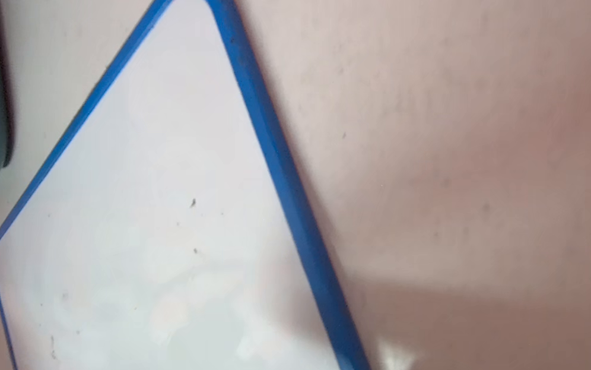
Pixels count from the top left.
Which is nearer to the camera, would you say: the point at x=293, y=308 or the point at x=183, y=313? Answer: The point at x=293, y=308 is nearer.
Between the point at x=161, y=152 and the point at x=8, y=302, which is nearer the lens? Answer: The point at x=161, y=152 is nearer.
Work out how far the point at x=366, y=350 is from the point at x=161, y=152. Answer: Roughly 9.4 cm.
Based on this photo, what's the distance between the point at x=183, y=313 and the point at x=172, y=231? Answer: Close to 2.9 cm.
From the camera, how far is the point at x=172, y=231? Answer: Its depth is about 14.7 cm.
